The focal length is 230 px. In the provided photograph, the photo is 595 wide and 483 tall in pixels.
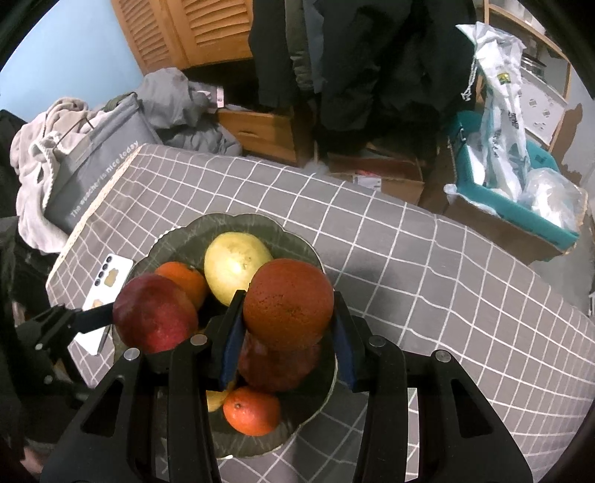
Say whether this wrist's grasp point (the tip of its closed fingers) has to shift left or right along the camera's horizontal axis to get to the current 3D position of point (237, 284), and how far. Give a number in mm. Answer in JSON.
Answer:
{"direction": "left", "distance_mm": 44}

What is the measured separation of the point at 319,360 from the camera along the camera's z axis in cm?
14.8

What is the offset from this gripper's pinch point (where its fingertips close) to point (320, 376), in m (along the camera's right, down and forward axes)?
(0.023, 0.062, 0.014)

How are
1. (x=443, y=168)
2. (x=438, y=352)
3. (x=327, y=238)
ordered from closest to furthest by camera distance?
(x=438, y=352), (x=327, y=238), (x=443, y=168)

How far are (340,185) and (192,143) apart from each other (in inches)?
24.96

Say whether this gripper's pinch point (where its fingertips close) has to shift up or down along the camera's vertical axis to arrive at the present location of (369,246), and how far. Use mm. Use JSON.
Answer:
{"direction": "up", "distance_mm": 30}

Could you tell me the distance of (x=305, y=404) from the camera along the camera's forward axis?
0.443ft

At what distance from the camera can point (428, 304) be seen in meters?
0.176

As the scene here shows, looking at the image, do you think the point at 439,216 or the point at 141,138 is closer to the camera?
the point at 439,216

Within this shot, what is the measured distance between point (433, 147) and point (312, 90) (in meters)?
0.364

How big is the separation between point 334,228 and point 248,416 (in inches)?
7.79

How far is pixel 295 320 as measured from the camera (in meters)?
0.087

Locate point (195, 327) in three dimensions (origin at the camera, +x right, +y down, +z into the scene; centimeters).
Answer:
(-7.0, 6.6, 15.6)

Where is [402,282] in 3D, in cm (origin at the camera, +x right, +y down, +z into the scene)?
(10.9, 4.0, 19.7)

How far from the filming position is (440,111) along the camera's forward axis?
1.089 ft

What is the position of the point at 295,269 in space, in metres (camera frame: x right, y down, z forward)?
(0.003, 0.012, 0.098)

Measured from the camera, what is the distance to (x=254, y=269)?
19.3 cm

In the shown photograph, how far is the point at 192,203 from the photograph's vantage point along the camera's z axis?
1.035 ft

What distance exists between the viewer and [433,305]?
17.5 cm

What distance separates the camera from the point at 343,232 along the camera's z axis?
0.788ft

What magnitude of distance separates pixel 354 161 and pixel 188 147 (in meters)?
0.542

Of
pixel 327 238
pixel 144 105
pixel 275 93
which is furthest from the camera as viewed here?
pixel 144 105

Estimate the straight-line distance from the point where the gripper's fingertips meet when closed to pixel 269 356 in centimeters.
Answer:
4.3

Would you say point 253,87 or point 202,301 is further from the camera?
point 253,87

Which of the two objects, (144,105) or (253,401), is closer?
(253,401)

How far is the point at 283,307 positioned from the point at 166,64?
3.244 feet

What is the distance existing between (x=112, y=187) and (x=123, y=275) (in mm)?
225
